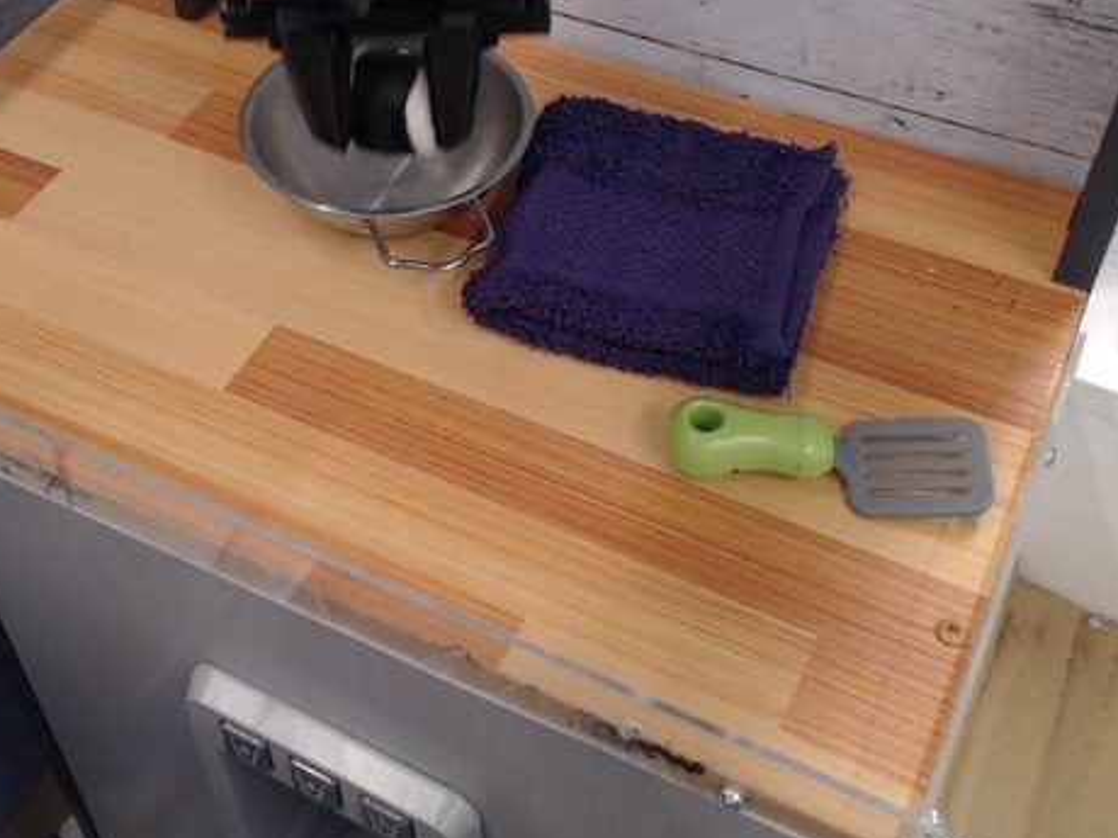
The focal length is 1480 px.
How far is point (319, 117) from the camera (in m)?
0.46
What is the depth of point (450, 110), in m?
0.46
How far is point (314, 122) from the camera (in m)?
0.46
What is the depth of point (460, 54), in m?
0.44
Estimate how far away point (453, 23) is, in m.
0.43
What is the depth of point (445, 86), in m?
0.45
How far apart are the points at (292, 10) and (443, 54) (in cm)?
4.7
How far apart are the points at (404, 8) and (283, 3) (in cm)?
3.6
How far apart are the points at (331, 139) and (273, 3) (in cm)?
4.7
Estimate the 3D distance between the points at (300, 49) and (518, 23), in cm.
6.6
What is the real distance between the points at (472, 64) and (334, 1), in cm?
4.7
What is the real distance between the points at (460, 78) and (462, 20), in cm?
2.1
